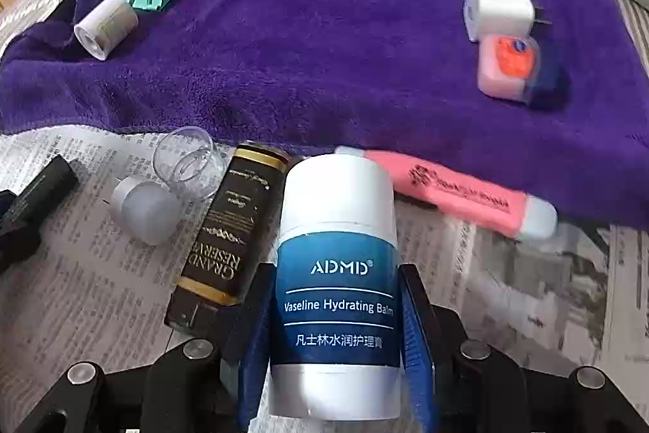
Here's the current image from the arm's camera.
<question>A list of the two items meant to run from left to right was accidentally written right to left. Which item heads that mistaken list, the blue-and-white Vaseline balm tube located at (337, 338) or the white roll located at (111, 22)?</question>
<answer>the blue-and-white Vaseline balm tube</answer>
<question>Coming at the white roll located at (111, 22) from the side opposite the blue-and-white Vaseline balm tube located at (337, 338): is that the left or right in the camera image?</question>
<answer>left</answer>
